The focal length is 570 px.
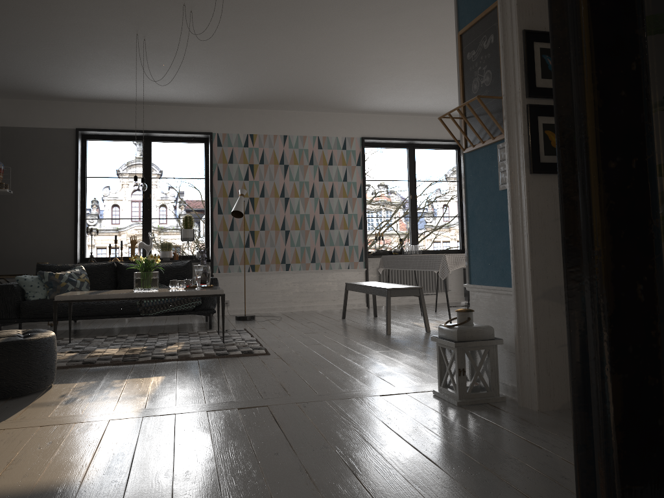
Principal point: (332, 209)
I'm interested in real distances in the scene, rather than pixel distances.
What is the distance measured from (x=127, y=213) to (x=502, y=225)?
36.9 m

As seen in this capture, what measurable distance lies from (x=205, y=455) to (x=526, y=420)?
4.80 feet

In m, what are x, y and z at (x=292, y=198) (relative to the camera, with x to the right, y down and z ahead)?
(-0.59, -0.16, 8.56)

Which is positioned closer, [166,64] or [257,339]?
[257,339]

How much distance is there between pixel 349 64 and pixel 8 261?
511cm

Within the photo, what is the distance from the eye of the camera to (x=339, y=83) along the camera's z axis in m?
7.35

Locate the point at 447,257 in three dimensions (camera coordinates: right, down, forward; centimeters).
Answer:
(117, 49, 584)

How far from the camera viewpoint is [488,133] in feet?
10.6

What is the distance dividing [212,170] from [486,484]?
22.5ft

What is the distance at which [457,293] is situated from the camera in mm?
9414

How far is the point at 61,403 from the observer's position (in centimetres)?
323

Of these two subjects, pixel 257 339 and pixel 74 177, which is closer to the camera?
pixel 257 339

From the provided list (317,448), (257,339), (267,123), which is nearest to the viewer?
(317,448)

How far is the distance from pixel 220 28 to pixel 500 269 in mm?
3712

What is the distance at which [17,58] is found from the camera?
6190mm

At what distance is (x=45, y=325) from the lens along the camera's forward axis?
7.30 meters

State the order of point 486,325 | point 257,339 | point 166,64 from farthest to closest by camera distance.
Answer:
point 166,64 → point 257,339 → point 486,325

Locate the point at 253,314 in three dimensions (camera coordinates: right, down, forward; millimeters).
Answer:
(-1020, 1371, 7491)

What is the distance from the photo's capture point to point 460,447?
2323 mm

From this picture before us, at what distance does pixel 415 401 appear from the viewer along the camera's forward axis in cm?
307

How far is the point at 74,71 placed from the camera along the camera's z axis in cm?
663

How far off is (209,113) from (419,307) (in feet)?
13.8

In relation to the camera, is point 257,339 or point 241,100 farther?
point 241,100
